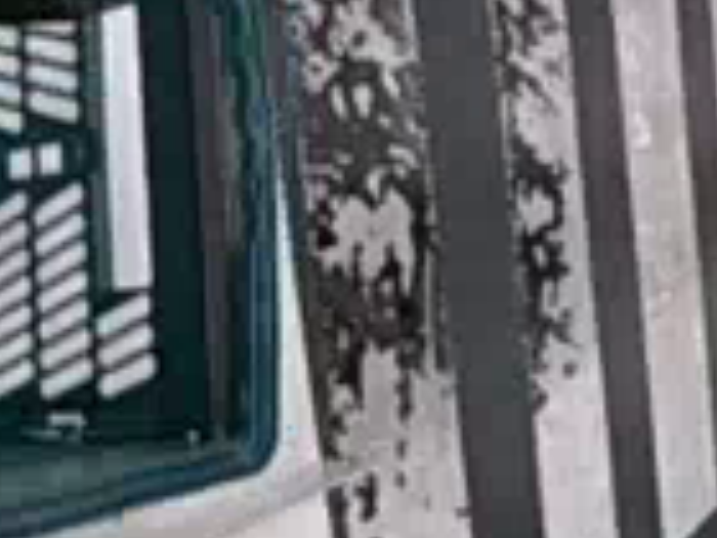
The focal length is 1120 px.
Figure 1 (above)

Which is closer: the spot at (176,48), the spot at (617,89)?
The spot at (176,48).
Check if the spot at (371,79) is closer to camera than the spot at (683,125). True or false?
True.
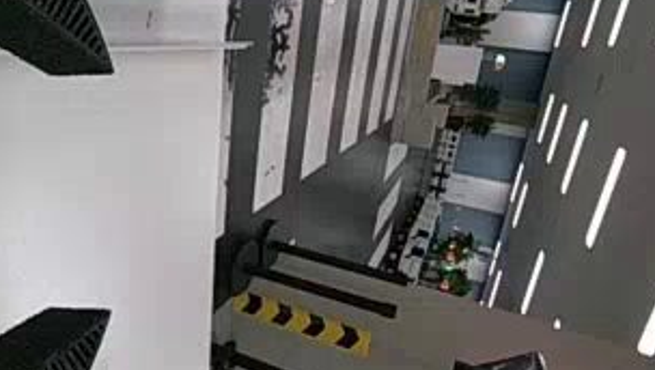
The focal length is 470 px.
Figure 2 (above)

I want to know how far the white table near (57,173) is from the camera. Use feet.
Around 1.2 feet.
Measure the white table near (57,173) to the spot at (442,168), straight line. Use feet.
Around 47.7 feet.
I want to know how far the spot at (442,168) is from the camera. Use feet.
Around 47.4 feet.
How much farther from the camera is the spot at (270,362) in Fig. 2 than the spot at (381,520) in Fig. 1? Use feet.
2.3 feet.
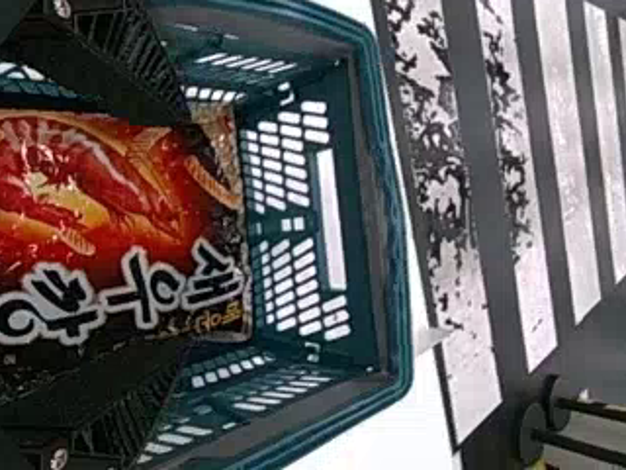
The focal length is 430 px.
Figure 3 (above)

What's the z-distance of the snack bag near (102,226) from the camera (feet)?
Around 0.8 feet.
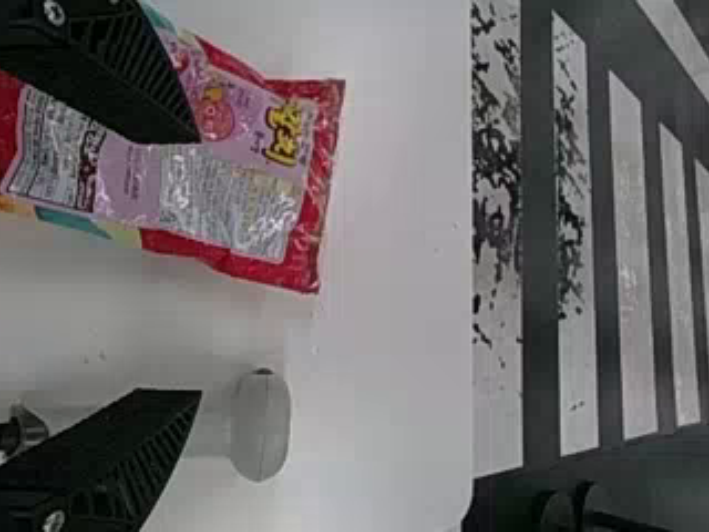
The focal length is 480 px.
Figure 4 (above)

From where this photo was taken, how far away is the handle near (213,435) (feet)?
Around 1.1 feet.
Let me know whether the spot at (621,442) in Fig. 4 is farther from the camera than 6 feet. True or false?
True.
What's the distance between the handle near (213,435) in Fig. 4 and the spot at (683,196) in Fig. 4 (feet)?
Around 14.8 feet.
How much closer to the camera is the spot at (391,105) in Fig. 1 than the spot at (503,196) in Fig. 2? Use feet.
39.5 feet.
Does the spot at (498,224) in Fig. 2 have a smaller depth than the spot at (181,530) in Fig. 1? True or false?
False.
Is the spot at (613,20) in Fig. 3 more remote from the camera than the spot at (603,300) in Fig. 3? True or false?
True.
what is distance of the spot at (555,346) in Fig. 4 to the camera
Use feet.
Around 7.1 feet.
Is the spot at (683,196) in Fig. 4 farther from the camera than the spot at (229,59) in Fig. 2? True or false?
True.
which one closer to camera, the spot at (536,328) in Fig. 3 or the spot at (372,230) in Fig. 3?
The spot at (372,230) in Fig. 3.
